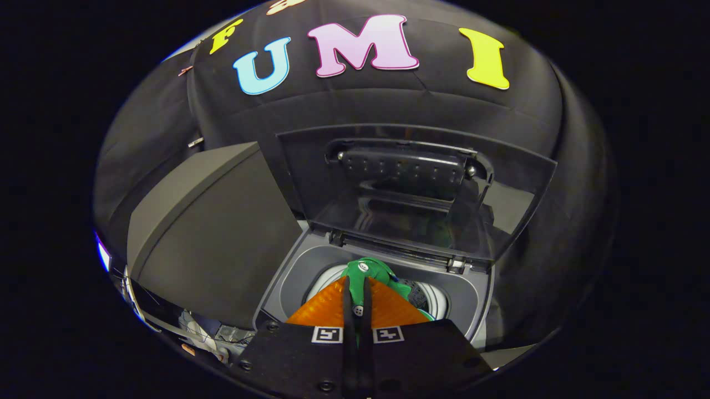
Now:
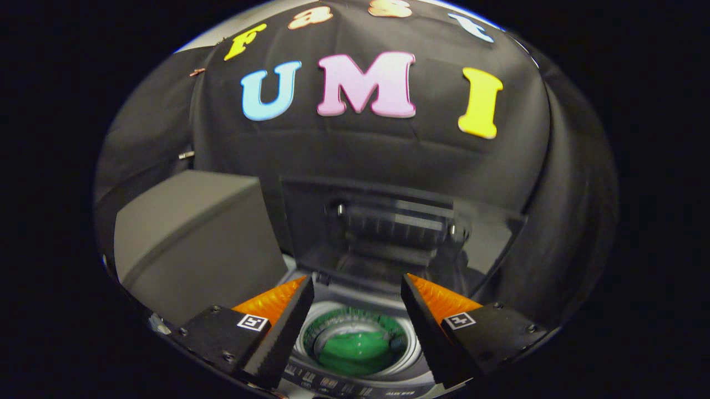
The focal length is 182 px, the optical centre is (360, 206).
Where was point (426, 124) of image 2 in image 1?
[433, 76]
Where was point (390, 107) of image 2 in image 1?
[391, 61]
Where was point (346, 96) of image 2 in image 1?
[344, 57]
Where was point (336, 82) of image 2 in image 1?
[331, 47]
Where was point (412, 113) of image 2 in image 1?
[416, 65]
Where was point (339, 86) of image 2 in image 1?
[334, 50]
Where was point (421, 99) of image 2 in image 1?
[422, 52]
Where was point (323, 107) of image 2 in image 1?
[322, 70]
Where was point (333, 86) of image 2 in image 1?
[328, 51]
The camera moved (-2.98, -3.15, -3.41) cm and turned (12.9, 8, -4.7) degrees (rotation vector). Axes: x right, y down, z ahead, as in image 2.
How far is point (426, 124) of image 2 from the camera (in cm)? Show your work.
In image 1: (433, 76)
Lens distortion: too large to triangulate
Estimated depth ≈ 62.5 cm
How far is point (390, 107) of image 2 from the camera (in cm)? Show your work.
In image 1: (391, 61)
Lens distortion: too large to triangulate
Estimated depth ≈ 61.9 cm
